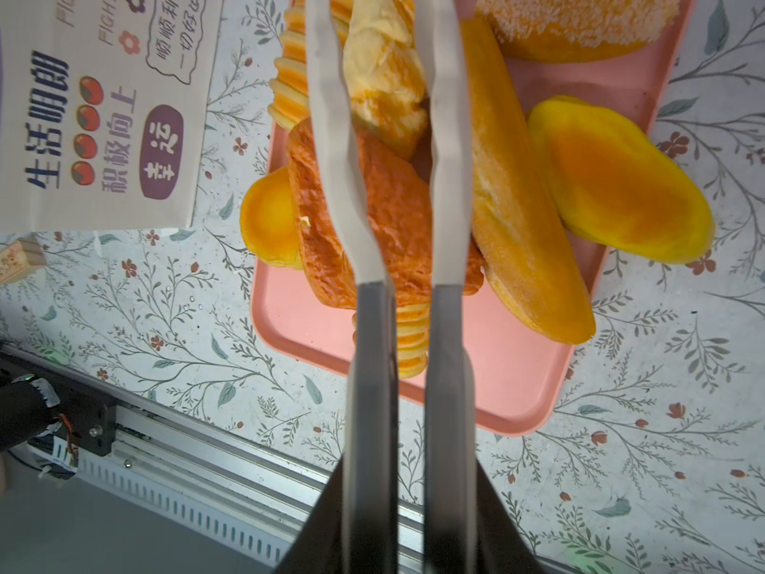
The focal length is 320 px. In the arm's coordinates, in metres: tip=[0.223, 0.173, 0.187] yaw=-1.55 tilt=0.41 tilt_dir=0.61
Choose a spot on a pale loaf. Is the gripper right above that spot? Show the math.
Pale loaf: at (385, 74)
Spot straight below the gripper: (456, 315)
Offset right in the picture ≈ -0.038 m
Offset up in the picture ≈ 0.150 m
Picture right, in the arm's axes = (cos(yaw), sin(yaw)) = (cos(-1.55), sin(-1.55)) = (0.021, -1.000)
Picture up, in the arm's axes = (-sin(yaw), cos(yaw)) = (1.000, 0.021)
Move = offset right × picture right + offset up × picture up = -0.038 × (0.021, -1.000) + 0.150 × (1.000, 0.021) = (0.149, 0.041) m
Goal = tip + move = (0.223, 0.173) + (0.149, 0.041) = (0.372, 0.214) m
Distance to move = √(0.149² + 0.041²) = 0.155 m
Lined up (within 0.02 m)? 0.155 ≥ 0.02, so no
